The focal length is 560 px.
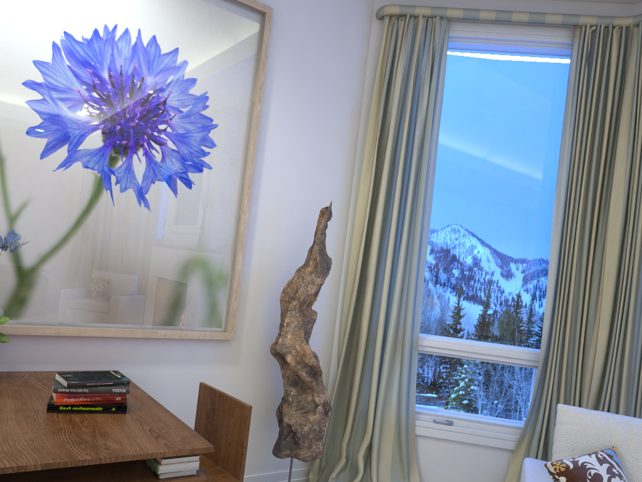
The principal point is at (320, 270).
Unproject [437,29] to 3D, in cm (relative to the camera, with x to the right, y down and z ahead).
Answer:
(56, -116, 267)

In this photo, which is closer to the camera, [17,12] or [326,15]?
[17,12]

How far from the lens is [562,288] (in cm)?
260

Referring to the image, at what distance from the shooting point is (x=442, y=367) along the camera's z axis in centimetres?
273

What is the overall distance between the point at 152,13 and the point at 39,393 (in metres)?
1.46

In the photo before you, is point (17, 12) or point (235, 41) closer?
point (17, 12)

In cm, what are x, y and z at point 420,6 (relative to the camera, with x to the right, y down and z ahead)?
(48, -127, 267)

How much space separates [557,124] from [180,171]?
1.82m

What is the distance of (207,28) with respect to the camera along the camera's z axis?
2.28 meters

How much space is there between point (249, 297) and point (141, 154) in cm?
76

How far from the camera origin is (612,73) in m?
2.56

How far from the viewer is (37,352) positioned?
201cm

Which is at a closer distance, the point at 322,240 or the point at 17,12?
the point at 17,12

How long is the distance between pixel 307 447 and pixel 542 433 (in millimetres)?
1107

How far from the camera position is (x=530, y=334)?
2.73 meters

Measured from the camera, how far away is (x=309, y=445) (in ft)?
7.79

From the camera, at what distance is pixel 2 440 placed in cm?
131

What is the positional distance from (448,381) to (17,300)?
192 cm

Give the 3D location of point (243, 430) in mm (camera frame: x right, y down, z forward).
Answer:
(-258, 530, 1847)

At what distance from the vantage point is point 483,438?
105 inches

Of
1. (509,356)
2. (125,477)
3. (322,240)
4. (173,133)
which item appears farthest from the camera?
(509,356)

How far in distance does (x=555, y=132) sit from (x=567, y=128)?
114 millimetres

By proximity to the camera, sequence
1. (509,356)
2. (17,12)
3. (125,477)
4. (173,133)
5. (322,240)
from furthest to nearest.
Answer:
(509,356) > (322,240) > (173,133) > (17,12) > (125,477)
